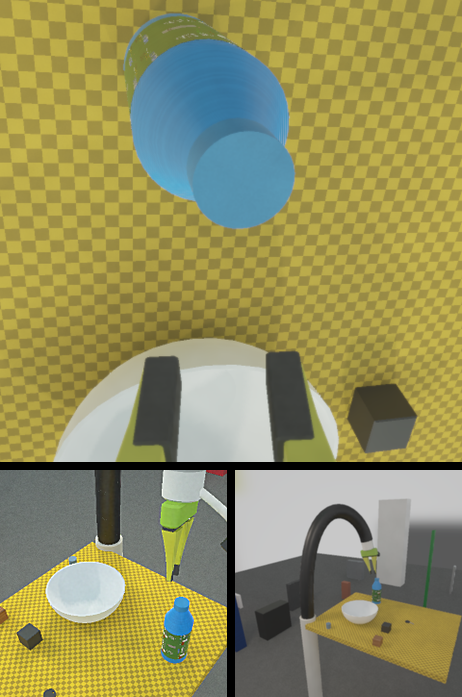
1. What distance separates the bowl at (x=207, y=411) from the camera?
It's roughly 16.4 inches from the lens.
2. For my depth test, please say which of the bottle at (x=198, y=99) and the block at (x=381, y=418) is the farther object.
The farther one is the block.
3. Which object has the greater depth, the spot at (x=175, y=165) or the spot at (x=36, y=106)?
The spot at (x=36, y=106) is farther.
4. What's the depth to the spot at (x=45, y=279)?
It's 13.1 inches away.
5. What's the distance to the spot at (x=197, y=243) from the camera position?
That's 13.6 inches.
6. Which is nearer in depth, the spot at (x=375, y=283) or the spot at (x=303, y=163)?
the spot at (x=303, y=163)
7. How far off is the spot at (x=236, y=305) from whoever took this picture?
Depth: 14.8 inches.
